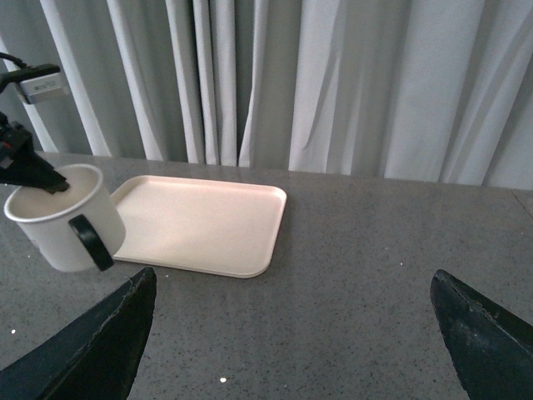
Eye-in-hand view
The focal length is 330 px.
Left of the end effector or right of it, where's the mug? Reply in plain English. From the hand's current position, the mug is to the left.
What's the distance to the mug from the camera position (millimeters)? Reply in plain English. The mug is at a depth of 321 millimeters.
